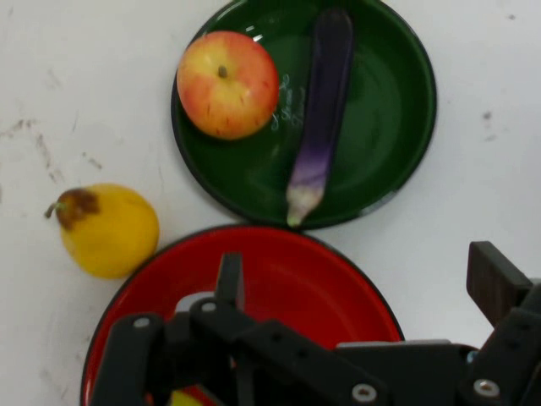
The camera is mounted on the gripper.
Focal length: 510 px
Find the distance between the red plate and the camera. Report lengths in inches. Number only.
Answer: 16.2
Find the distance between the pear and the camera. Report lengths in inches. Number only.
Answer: 15.0
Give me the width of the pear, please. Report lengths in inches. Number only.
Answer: 2.7
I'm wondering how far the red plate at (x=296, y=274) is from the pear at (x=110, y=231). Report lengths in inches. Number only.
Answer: 5.8
